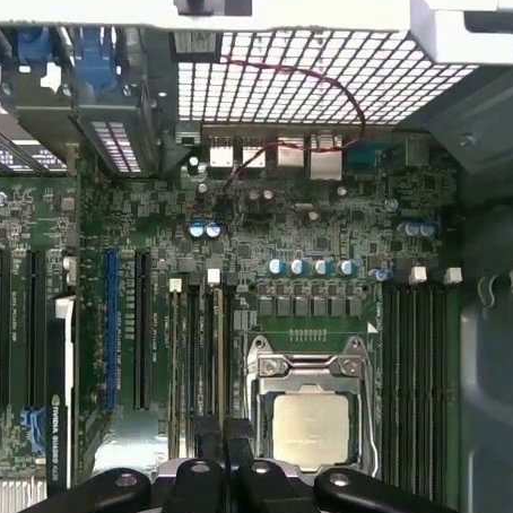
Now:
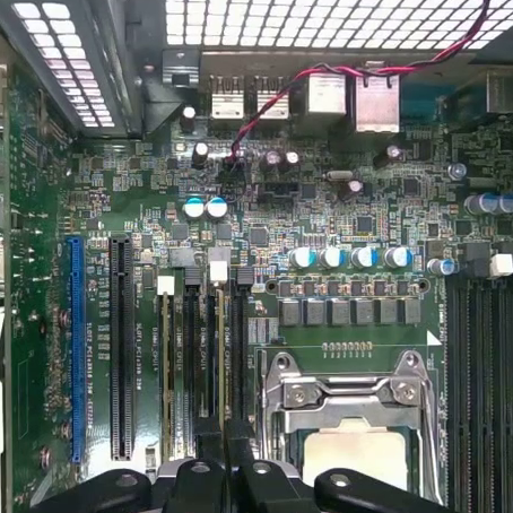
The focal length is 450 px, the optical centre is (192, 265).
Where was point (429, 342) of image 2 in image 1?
[369, 331]
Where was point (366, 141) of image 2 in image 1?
[323, 183]
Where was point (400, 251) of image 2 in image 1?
[347, 263]
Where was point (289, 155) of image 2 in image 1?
[266, 193]
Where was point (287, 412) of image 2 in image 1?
[262, 379]
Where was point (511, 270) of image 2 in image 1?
[424, 278]
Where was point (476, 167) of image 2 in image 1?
[406, 202]
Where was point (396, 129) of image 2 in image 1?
[339, 178]
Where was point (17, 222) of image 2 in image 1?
[84, 243]
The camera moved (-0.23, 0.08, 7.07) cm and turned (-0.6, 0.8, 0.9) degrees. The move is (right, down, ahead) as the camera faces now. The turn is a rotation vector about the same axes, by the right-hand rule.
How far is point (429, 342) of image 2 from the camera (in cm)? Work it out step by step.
Same point in image 1: (369, 331)
Lens distortion: small
Corrected for the turn = (369, 331) rotated by (0.6, -0.8, -0.9) degrees = (363, 323)
Shift in x = 363 - 429 = -66 px
Pixels from centre = 363 - 192 = 171 px
Depth = (focal length * move right - pixels from centre * move ahead) / shift = (450 * (-0.23) - 171 * 7.07) / (-66) = (-103.5 - 1208.97) / (-66) = -1312.47 / (-66) = 19.9 cm
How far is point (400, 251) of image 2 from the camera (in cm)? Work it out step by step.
Same point in image 1: (347, 263)
Lens distortion: small
Corrected for the turn = (347, 263) rotated by (0.6, -0.8, -0.9) degrees = (340, 256)
Shift in x = 340 - 400 = -60 px
Pixels from centre = 340 - 192 = 148 px
Depth = (focal length * move right - pixels from centre * move ahead) / shift = (450 * (-0.23) - 148 * 7.07) / (-60) = (-103.5 - 1046.36) / (-60) = -1149.86 / (-60) = 19.2 cm
